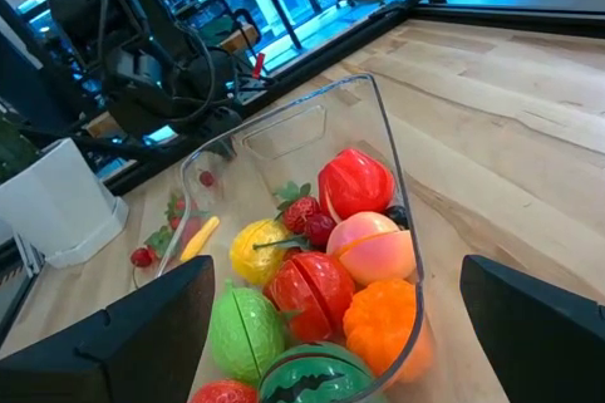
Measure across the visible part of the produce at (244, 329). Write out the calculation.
Actual size ~ 4.8 cm
Endpoints: (217, 364), (268, 301)
Size in pixels = sqrt((268 - 217)**2 + (364 - 301)**2) = 81 px
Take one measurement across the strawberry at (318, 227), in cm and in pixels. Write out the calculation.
Actual size ~ 2.3 cm
Endpoints: (311, 243), (325, 214)
Size in pixels = sqrt((325 - 311)**2 + (243 - 214)**2) = 32 px
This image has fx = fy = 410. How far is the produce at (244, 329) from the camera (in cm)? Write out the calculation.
Distance from the camera = focal length * actual size / size in pixels = 410 * 4.8 / 81 = 24.3 cm
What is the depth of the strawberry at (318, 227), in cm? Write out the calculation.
Distance from the camera = focal length * actual size / size in pixels = 410 * 2.3 / 32 = 29.5 cm
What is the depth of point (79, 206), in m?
0.55
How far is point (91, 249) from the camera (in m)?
0.56
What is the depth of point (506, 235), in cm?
26.6
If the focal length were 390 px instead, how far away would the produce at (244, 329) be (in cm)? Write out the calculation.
Distance from the camera = focal length * actual size / size in pixels = 390 * 4.8 / 81 = 23.1 cm
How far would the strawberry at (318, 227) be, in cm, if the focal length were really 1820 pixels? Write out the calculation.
Distance from the camera = focal length * actual size / size in pixels = 1820 * 2.3 / 32 = 130.8 cm
